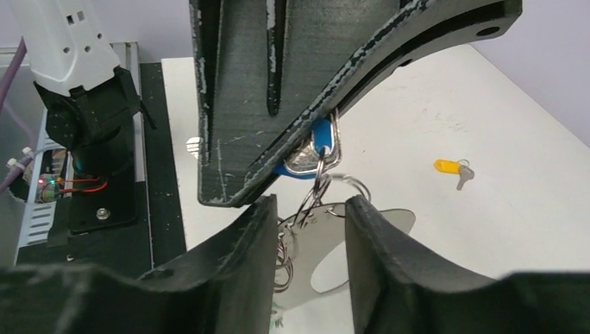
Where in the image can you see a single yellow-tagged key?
(451,168)

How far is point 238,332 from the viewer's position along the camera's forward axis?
0.268 feet

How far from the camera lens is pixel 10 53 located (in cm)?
64.9

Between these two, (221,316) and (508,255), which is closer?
(221,316)

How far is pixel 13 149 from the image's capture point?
507mm

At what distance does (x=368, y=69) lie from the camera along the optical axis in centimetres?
11.2

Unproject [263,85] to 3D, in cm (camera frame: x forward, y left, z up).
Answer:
(11.8, 1.0, 2.6)

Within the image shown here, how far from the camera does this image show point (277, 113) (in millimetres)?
117

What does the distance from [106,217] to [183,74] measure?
0.31 metres

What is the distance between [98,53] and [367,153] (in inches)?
14.73

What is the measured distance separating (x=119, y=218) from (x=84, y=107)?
5.19 inches

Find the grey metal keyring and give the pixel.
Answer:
[341,250]

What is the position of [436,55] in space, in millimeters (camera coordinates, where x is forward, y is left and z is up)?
(810, -316, 249)

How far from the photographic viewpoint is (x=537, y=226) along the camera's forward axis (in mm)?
502

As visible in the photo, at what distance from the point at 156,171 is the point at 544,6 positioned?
749 millimetres

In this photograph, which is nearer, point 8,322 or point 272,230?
point 8,322

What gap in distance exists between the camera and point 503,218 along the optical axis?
505 millimetres

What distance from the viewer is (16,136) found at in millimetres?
523

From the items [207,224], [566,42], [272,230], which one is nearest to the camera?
[272,230]
